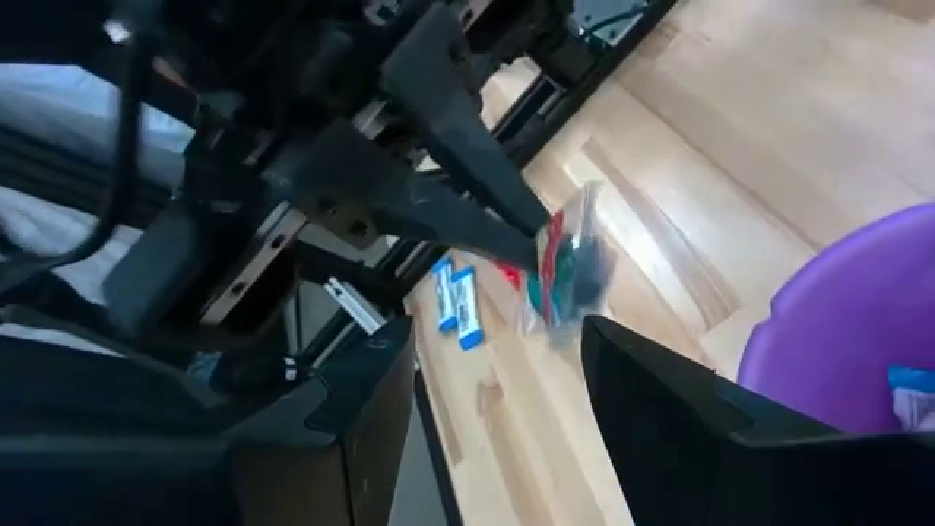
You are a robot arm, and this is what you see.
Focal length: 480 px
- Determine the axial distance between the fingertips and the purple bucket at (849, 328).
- 9.8 centimeters
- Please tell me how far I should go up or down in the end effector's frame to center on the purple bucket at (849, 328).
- 5.1 centimeters down
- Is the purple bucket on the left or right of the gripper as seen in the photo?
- right
